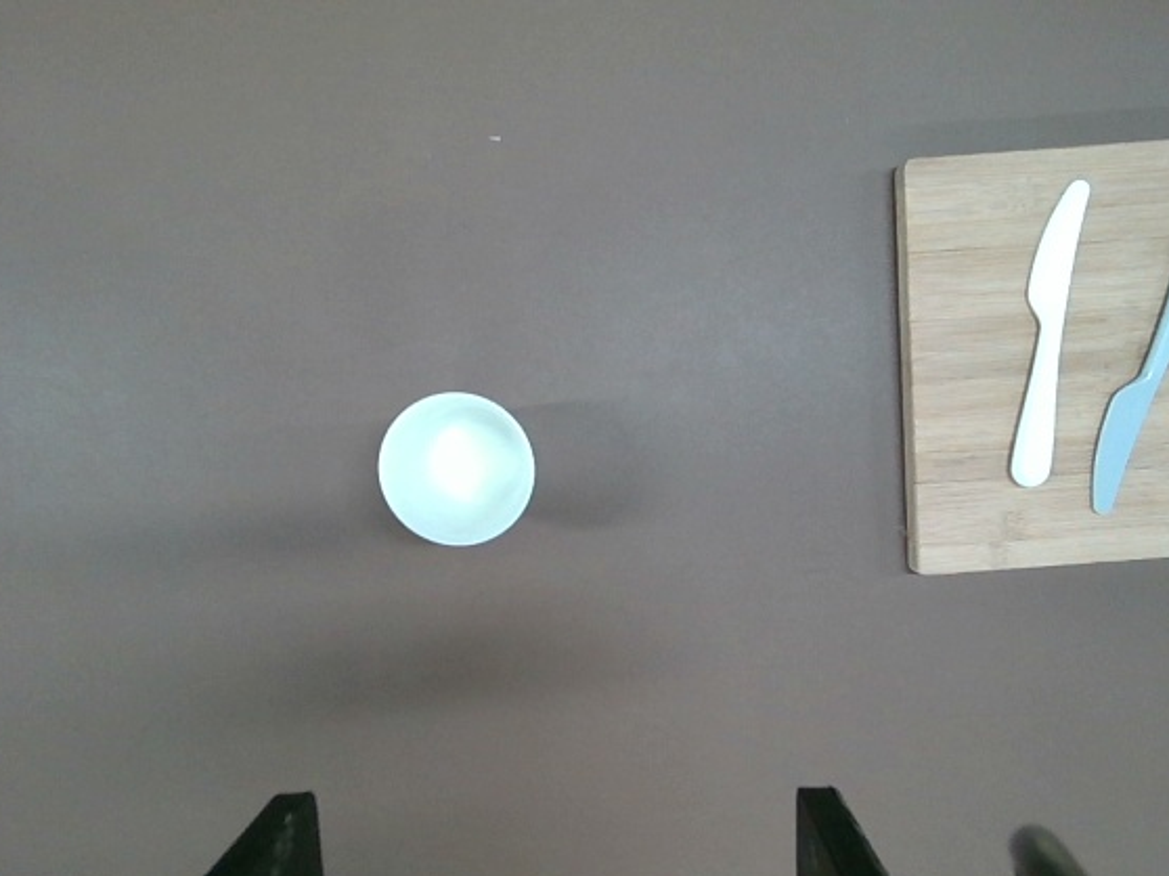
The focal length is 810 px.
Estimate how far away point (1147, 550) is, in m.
0.477
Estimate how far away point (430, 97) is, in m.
0.456
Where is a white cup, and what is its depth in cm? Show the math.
Pixel: (453, 460)
Endpoints: (380, 469), (533, 469)
Size in pixels = 533 - 380 = 153 px
Real size ≈ 7.6 cm
Distance from the camera = focal length × real size / size in pixels = 810 × 7.6 / 153 = 40.2 cm
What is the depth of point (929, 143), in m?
0.463
